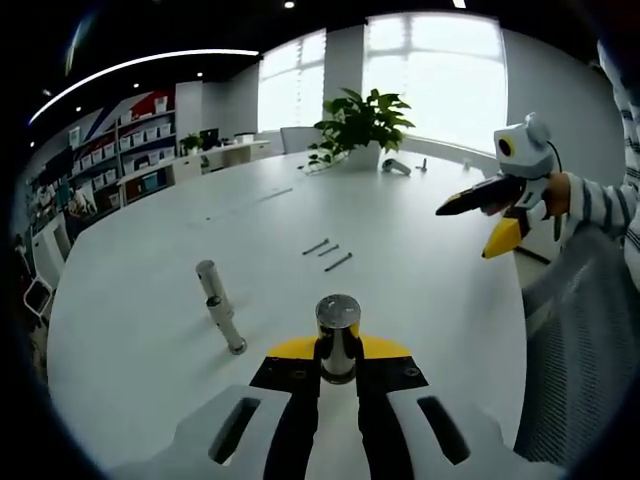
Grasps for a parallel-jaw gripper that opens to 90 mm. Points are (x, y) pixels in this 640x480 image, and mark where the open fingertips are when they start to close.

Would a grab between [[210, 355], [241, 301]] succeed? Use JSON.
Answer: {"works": true}

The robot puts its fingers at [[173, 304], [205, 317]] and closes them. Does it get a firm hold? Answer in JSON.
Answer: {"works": false, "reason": "misses"}

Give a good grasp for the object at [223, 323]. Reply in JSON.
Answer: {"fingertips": [[208, 335], [244, 317]]}

